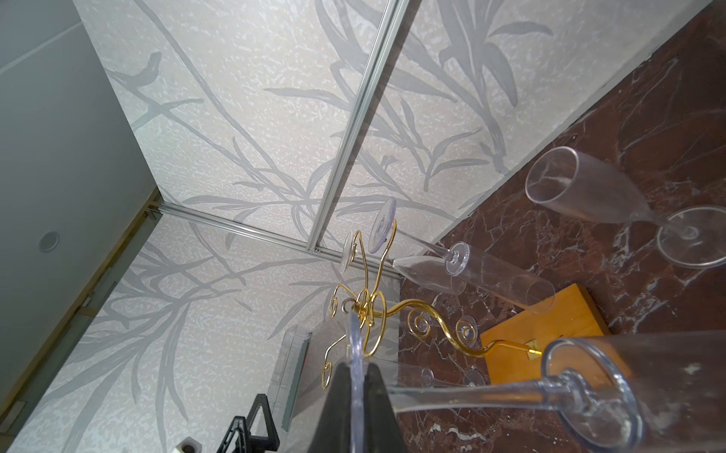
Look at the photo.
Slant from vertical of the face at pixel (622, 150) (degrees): 90
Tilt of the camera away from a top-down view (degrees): 78
